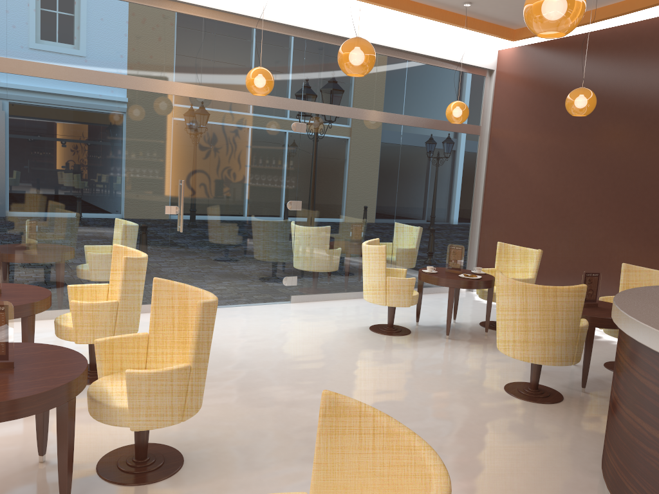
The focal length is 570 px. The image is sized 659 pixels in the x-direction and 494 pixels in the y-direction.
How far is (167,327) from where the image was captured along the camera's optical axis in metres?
3.51

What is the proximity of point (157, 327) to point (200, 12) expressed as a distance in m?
4.32

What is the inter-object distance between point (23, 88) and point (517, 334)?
5185 millimetres

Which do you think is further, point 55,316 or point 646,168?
point 646,168

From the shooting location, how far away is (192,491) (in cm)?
303

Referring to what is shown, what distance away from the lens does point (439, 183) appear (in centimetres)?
866

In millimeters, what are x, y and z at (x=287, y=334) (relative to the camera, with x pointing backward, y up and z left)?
(-6100, -939, 451)

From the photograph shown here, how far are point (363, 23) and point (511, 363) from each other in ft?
15.3

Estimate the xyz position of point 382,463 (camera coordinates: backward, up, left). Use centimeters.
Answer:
(-172, -65, -16)

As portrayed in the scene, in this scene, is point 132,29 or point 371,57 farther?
point 132,29

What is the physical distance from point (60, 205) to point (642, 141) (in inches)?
262

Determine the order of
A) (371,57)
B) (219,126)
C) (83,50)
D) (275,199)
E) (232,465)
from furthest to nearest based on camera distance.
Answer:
(275,199) → (219,126) → (83,50) → (371,57) → (232,465)

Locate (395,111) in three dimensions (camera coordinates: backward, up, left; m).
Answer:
(-8.04, 1.91, -0.93)

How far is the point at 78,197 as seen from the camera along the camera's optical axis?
6058mm

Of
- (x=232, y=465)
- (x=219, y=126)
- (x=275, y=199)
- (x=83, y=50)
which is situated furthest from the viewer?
(x=275, y=199)

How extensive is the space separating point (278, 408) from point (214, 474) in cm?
101

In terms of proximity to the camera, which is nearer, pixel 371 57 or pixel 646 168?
pixel 371 57

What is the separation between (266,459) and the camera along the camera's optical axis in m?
3.42

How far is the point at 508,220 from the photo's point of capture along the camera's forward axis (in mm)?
8637

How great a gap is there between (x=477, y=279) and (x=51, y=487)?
4.66 metres

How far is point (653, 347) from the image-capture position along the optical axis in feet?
8.78

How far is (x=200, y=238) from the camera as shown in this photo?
6.82m

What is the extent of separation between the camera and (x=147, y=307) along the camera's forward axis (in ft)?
21.6
